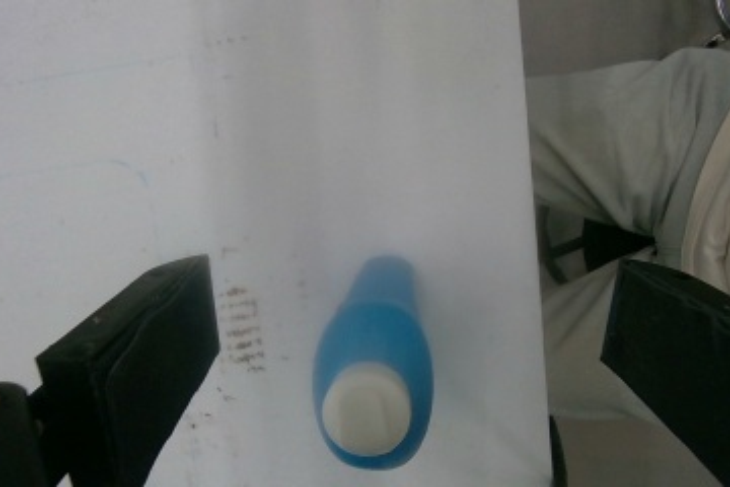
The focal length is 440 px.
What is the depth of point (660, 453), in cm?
102.7
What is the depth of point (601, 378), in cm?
45.9
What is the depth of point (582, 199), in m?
0.481
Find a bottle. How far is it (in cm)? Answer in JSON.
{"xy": [376, 374], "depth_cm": 16.1}
